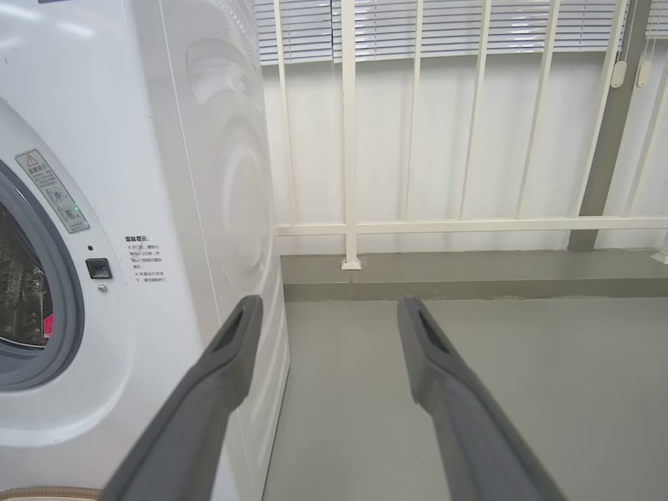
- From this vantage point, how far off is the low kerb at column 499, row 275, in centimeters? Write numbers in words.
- one hundred twenty-seven centimetres
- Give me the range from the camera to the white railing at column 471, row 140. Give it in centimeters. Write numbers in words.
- one hundred twenty-three centimetres
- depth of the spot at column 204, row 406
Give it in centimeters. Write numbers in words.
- seven centimetres
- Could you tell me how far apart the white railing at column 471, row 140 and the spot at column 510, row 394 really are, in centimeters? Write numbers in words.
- eighty-four centimetres
